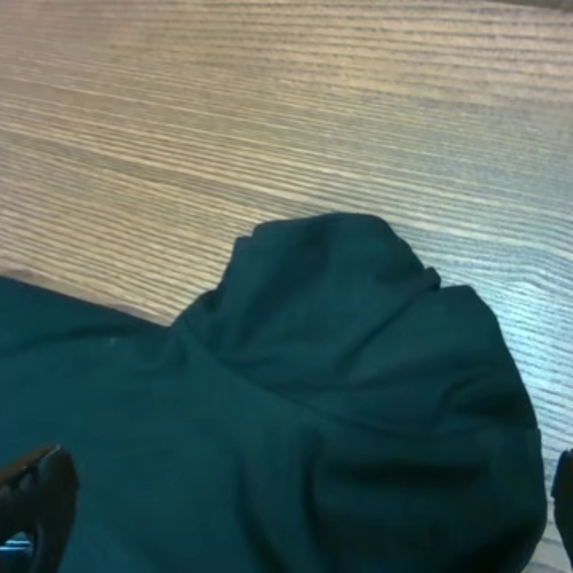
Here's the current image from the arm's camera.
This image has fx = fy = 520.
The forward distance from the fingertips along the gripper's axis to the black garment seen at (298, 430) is 5.9 inches.
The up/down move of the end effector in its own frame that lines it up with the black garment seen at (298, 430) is 4.6 inches down.
